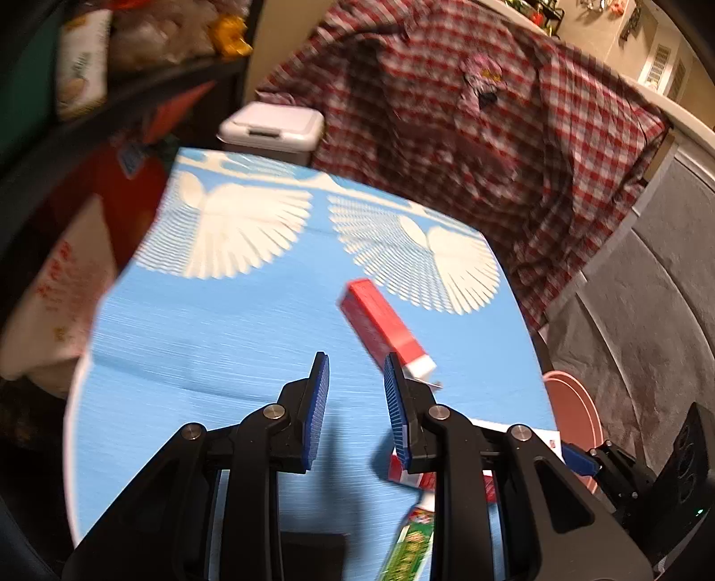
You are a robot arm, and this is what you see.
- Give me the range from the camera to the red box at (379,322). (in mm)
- The red box at (379,322) sits about 230mm away.
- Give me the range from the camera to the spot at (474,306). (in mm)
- The spot at (474,306) sits about 328mm away.
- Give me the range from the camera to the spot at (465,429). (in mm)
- The spot at (465,429) sits about 68mm away.
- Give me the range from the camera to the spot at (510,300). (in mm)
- The spot at (510,300) sits about 357mm away.
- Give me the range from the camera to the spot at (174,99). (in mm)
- The spot at (174,99) sits about 260mm away.
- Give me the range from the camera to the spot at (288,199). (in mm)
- The spot at (288,199) sits about 322mm away.
